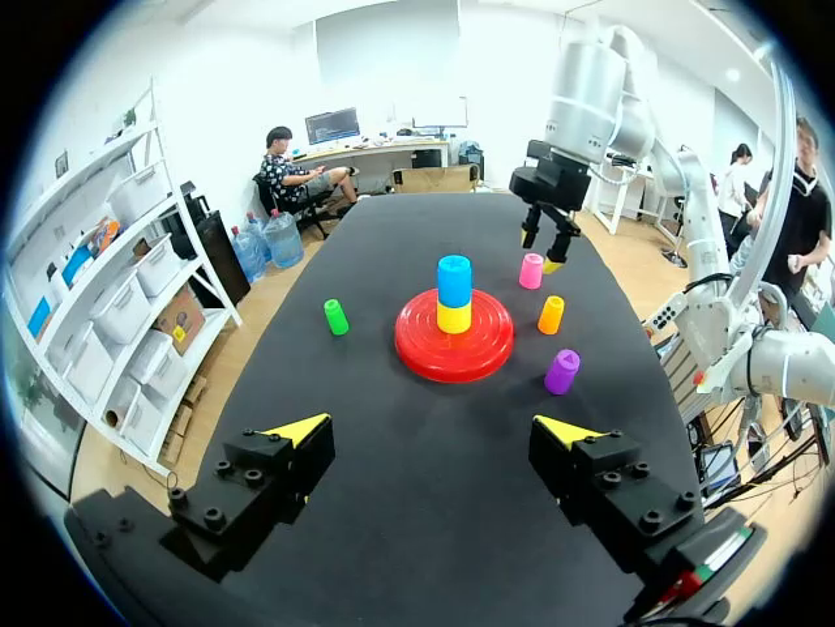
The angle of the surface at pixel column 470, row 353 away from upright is 86 degrees.
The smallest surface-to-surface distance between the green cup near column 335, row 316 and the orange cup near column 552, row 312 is 29.3 cm.
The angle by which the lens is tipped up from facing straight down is 48 degrees.
